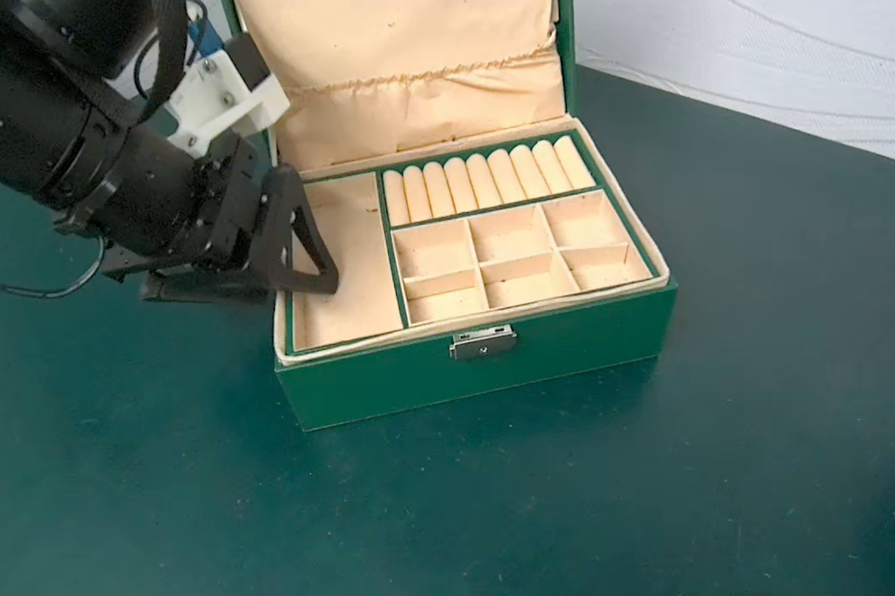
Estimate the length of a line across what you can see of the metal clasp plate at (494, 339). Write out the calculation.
Real size ~ 3.8 cm
Opposite edges: (449, 349), (516, 336)
Size in the image = sqrt((516 - 449)**2 + (349 - 336)**2) = 68 px
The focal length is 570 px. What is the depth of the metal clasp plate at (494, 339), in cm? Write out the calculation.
Distance from the camera = focal length * real size / size in the image = 570 * 3.8 / 68 = 31.9 cm
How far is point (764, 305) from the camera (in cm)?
40.2
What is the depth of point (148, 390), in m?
0.397
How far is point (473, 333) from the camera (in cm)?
32.3
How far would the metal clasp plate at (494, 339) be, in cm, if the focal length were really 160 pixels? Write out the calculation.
Distance from the camera = focal length * real size / size in the image = 160 * 3.8 / 68 = 8.9 cm
